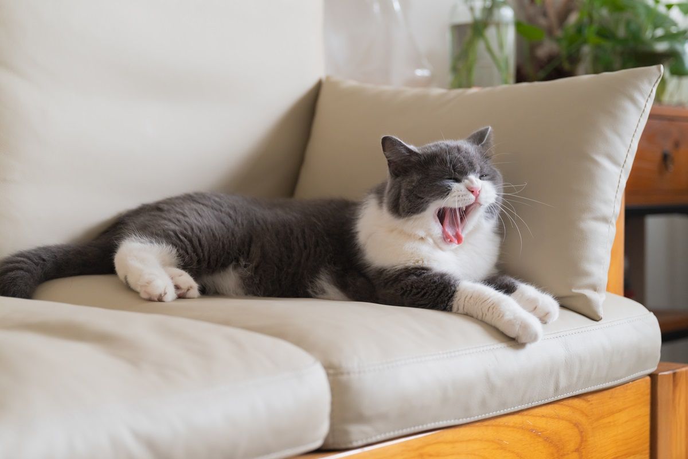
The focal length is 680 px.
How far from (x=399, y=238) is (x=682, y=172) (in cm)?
143

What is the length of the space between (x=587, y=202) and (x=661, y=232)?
81.6 inches

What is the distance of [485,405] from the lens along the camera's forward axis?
3.53 ft

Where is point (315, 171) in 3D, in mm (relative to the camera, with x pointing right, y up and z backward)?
(-77, 157, -1849)

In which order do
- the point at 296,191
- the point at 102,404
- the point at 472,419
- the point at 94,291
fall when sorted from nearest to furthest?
the point at 102,404 < the point at 472,419 < the point at 94,291 < the point at 296,191

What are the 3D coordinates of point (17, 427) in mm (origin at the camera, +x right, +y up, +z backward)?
(-341, -207, -714)

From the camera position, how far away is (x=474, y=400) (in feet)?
3.48

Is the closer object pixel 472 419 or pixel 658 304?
pixel 472 419

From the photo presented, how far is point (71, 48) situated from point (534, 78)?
1.87 metres

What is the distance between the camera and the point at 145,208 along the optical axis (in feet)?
5.24

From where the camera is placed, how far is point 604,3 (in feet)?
7.99

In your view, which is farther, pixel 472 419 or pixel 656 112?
pixel 656 112

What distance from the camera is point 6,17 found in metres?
1.46

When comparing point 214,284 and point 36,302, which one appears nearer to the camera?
point 36,302

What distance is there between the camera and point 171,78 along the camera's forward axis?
5.61 feet

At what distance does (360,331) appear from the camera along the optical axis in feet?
3.36

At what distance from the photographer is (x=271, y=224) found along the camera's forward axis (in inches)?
62.1

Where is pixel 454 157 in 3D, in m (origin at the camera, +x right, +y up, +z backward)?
(0.22, 0.14, -1.36)

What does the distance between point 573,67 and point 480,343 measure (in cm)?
189

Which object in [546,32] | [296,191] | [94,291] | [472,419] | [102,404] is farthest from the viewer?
[546,32]

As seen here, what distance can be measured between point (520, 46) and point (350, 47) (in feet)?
2.88

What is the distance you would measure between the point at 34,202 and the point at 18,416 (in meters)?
0.89

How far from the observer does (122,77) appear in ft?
5.35
